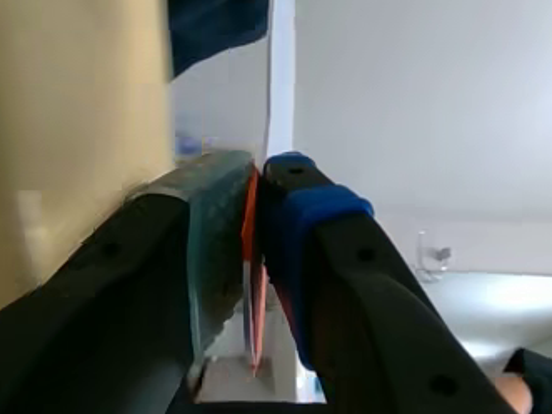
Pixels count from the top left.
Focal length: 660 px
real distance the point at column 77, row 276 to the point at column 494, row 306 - 300.6 cm
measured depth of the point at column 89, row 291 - 7.8 cm
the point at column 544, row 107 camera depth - 179.3 cm
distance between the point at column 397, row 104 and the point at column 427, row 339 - 184.9 cm
